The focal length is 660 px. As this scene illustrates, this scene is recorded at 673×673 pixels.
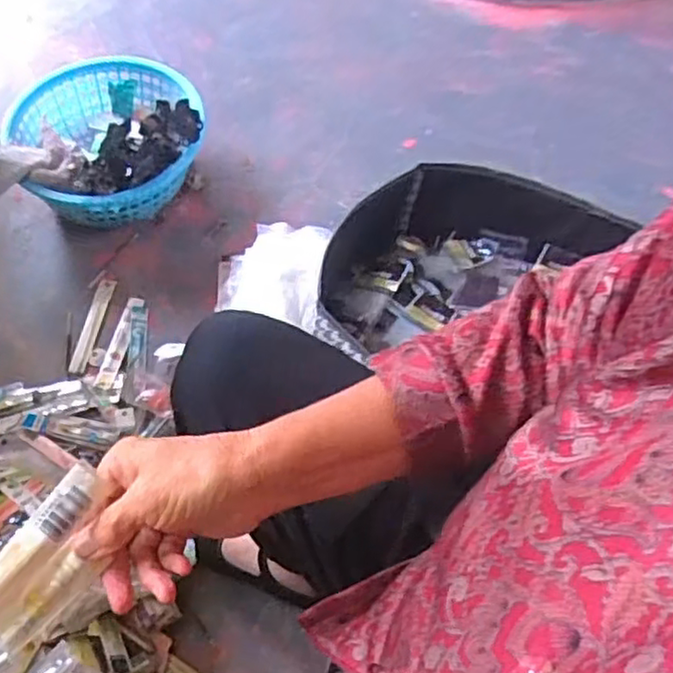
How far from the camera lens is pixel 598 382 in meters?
0.263

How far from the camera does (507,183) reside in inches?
40.03

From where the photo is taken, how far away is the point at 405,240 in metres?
1.059

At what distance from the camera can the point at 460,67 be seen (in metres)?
1.503

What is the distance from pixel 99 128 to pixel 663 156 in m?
0.991

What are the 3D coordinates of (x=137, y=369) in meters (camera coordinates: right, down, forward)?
(-0.299, 0.050, 0.958)

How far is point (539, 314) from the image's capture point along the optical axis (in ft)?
1.261

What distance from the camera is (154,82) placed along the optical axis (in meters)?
1.226

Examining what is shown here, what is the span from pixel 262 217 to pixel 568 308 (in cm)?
84.7

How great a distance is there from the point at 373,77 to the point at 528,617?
4.470 feet

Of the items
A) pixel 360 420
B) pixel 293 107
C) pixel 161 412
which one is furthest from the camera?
pixel 293 107

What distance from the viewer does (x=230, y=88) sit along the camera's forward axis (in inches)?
52.99

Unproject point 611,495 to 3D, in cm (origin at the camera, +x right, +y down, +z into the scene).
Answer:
(8.4, 5.3, 22.7)

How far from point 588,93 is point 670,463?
137.3 cm

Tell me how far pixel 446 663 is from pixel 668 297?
6.28 inches

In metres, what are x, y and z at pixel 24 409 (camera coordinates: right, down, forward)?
(-0.461, 0.106, 0.907)

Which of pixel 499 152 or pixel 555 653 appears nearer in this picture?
pixel 555 653

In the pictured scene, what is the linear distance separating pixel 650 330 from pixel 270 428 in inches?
6.67

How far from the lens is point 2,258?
108.4 centimetres

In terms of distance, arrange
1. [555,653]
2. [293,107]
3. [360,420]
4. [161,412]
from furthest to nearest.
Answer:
[293,107] > [161,412] > [360,420] > [555,653]

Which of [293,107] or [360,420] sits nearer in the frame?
[360,420]

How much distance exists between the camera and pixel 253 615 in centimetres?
78.3

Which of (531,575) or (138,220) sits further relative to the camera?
(138,220)
